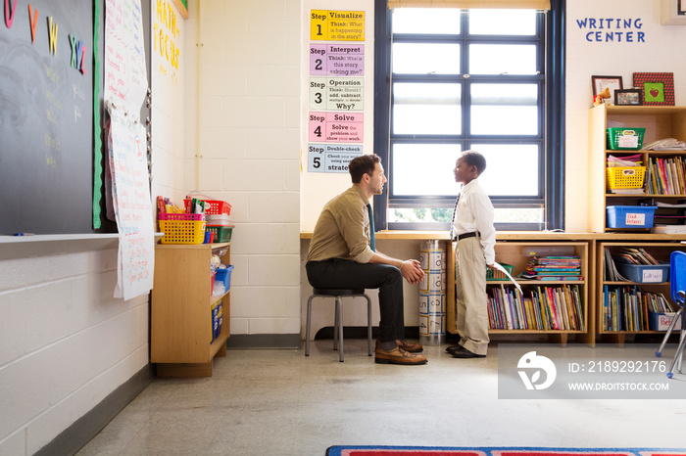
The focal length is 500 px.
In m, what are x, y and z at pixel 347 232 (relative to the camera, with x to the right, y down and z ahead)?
(0.03, 0.03, 3.22)

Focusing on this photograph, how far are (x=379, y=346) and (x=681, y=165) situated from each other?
2774mm

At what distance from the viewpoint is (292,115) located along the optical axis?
11.9 feet

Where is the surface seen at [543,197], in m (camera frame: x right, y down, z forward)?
(1.72, -0.26, 4.25)

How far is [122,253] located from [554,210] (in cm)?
346

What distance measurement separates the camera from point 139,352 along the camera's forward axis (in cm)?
263

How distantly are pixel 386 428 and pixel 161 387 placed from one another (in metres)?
1.33

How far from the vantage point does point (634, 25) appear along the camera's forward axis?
13.7ft

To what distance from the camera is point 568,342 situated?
3904 mm

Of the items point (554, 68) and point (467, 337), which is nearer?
point (467, 337)

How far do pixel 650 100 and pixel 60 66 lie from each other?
4.24 m

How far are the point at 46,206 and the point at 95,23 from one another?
0.85 m

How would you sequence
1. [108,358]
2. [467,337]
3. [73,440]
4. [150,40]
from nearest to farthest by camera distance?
[73,440]
[108,358]
[150,40]
[467,337]

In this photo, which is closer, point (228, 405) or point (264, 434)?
point (264, 434)

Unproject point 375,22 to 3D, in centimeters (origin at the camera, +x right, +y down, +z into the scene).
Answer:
(27, -172, 415)

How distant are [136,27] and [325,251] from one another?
5.57ft

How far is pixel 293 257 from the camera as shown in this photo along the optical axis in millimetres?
3637

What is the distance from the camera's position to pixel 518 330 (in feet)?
12.0

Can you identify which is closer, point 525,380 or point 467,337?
point 525,380

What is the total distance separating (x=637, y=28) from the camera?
4168 millimetres

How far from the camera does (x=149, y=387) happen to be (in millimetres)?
2689

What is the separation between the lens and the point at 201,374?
288 centimetres

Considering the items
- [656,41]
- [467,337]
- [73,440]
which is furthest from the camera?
[656,41]
